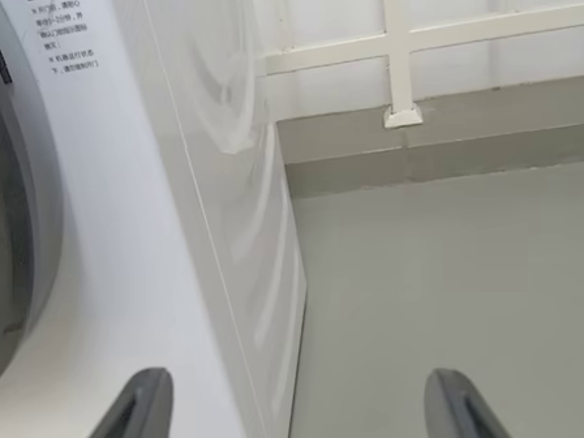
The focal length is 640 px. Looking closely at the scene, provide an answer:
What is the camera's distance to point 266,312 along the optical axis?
61.3 cm

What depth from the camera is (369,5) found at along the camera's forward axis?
116.9 cm

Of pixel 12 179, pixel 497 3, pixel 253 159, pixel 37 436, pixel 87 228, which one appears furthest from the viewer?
pixel 497 3

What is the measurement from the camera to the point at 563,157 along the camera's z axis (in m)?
1.075

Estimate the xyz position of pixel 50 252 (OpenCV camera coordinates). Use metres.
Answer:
(-0.155, 0.022, 0.403)

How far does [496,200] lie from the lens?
1019 mm

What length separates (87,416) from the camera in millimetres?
503

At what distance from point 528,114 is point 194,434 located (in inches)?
33.51

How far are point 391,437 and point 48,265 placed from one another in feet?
1.324

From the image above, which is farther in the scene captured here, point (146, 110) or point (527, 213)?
point (527, 213)

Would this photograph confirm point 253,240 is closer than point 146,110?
No

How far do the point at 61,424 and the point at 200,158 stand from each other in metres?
0.255

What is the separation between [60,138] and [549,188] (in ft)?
2.697

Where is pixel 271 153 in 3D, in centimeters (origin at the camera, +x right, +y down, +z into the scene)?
(-2.4, -7.2, 73.2)

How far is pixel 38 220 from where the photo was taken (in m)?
0.380

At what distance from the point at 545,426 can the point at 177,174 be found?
17.63 inches

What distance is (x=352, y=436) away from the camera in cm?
65.7

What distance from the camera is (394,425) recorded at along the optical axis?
0.656m

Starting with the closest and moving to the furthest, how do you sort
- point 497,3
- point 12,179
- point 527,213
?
point 12,179, point 527,213, point 497,3

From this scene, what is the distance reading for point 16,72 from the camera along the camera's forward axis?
37.9 centimetres

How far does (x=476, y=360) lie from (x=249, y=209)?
32.4 centimetres

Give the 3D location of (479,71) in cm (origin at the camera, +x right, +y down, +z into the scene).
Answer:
(34.6, -27.0, 122.8)

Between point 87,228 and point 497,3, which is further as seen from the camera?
point 497,3
